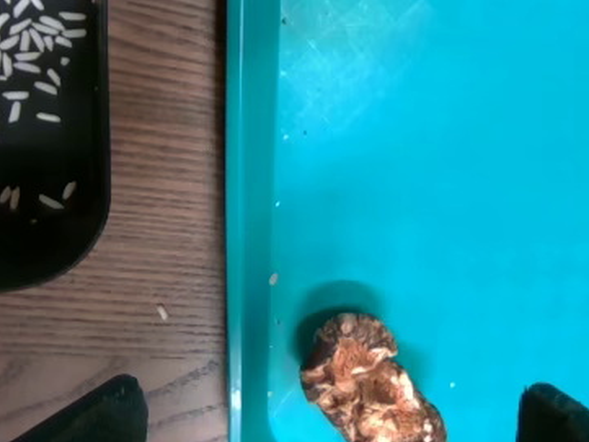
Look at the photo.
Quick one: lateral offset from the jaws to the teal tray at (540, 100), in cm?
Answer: 7.7 centimetres right
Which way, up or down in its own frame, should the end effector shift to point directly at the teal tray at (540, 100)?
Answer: up
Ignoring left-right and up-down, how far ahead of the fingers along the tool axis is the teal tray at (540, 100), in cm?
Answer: 12.5 centimetres
